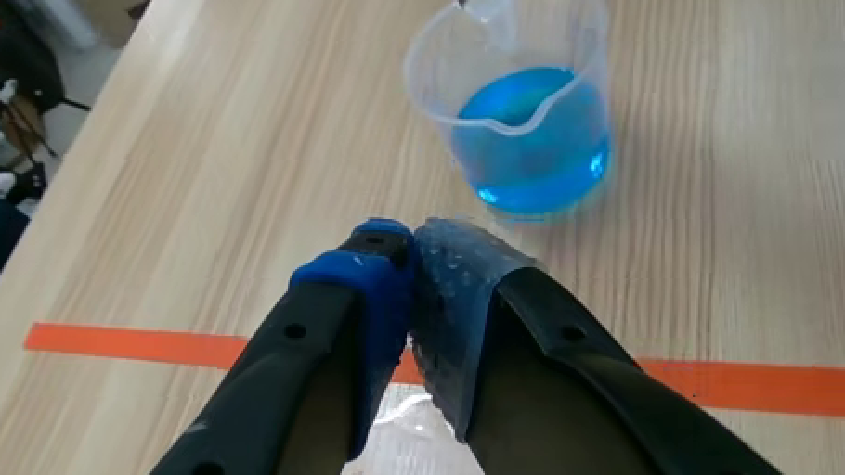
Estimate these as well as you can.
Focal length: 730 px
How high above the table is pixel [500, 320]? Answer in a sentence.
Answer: Relative to the table, the height of pixel [500, 320] is 226 millimetres.
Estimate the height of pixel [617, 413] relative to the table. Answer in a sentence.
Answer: Pixel [617, 413] is 231 millimetres above the table.
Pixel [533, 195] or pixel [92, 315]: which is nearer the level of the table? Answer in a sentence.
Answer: Of pixel [533, 195] and pixel [92, 315], pixel [92, 315] is lower.
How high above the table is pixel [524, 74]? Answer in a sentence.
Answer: Relative to the table, the height of pixel [524, 74] is 35 millimetres.
